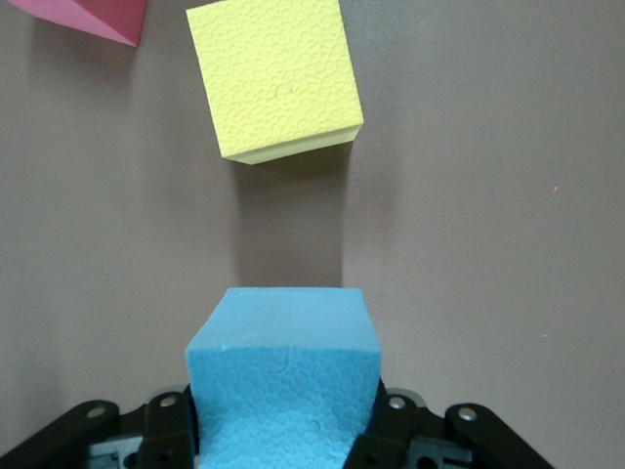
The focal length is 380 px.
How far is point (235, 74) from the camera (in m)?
0.152
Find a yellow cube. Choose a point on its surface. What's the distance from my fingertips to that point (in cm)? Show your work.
Where the fingertips would meet: at (291, 381), depth ≈ 16.4 cm
Yellow cube: at (275, 78), depth ≈ 15.2 cm
Ahead = object depth − fingertip depth = 15.2 − 16.4 = -1.2 cm
Right of the fingertips ≈ -0.6 cm
Down from the fingertips ≈ -12.7 cm
Distance = √(ahead² + right² + down²) = √((-1.2)² + (-0.6)² + (-12.7)²) = 12.8 cm
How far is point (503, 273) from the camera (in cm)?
22.4
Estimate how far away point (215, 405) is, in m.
0.116
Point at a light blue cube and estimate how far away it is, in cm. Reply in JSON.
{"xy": [283, 376], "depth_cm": 11.3}
